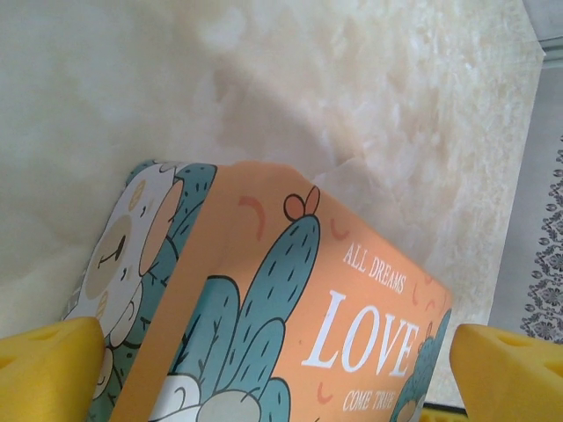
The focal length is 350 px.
**Is the tin @ (290, 308) inside 2cm of the manipulator's finger tips? Answer in JSON.**
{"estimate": true}

